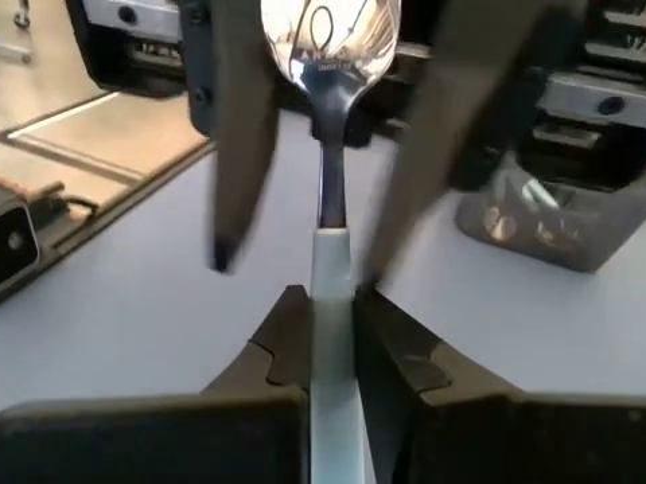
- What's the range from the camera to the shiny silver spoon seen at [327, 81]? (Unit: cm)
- 11.0 centimetres
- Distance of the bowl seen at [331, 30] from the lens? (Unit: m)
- 0.108 metres
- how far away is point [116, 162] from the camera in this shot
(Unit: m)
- 1.852 metres
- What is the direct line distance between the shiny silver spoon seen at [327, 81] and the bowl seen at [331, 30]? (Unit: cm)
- 1.2 centimetres
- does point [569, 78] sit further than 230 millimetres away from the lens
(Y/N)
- N
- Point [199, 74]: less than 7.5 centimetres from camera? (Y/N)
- N
